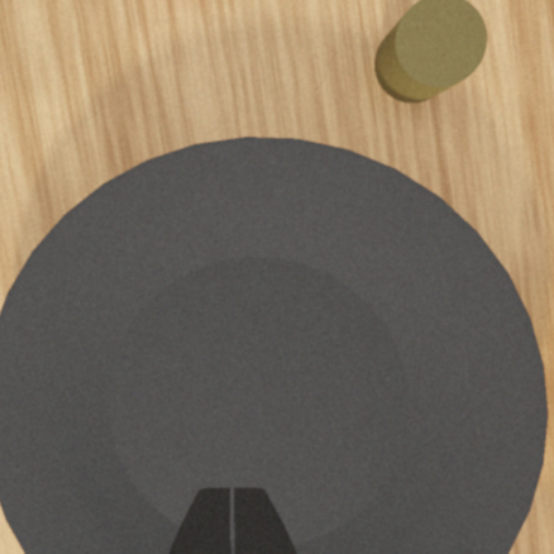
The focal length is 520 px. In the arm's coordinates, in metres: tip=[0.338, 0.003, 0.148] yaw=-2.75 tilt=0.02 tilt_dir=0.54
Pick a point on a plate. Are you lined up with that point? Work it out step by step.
Plate: at (264, 361)
Spot straight below the gripper: (234, 348)
Gap right in the picture: about 0.014 m
Gap up in the picture: about -0.007 m
Picture right, in the arm's axes = (cos(yaw), sin(yaw)) = (cos(-2.75), sin(-2.75)) = (-0.924, -0.382)
Picture up, in the arm's axes = (-sin(yaw), cos(yaw)) = (0.382, -0.924)
Move = gap right * picture right + gap up * picture up = 0.014 * (-0.924, -0.382) + (-0.007) * (0.382, -0.924) = (-0.016, 0.001) m
Goal = tip + move = (0.338, 0.003) + (-0.016, 0.001) = (0.322, 0.004) m
Distance to move = sqrt((-0.016)^2 + 0.001^2) = 0.016 m
Lined up (within 0.02 m)? 0.016 < 0.02, so yes
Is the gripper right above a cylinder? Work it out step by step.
Cylinder: at (430, 48)
Spot straight below the gripper: (234, 348)
Gap right in the picture: about 0.081 m
Gap up in the picture: about 0.131 m
Picture right, in the arm's axes = (cos(yaw), sin(yaw)) = (cos(-2.75), sin(-2.75)) = (-0.924, -0.382)
Picture up, in the arm's axes = (-sin(yaw), cos(yaw)) = (0.382, -0.924)
Move = gap right * picture right + gap up * picture up = 0.081 * (-0.924, -0.382) + 0.131 * (0.382, -0.924) = (-0.025, -0.152) m
Goal = tip + move = (0.338, 0.003) + (-0.025, -0.152) = (0.313, -0.149) m
Distance to move = sqrt((-0.025)^2 + (-0.152)^2) = 0.154 m
Lined up (within 0.02 m)? 0.154 >= 0.02, so no
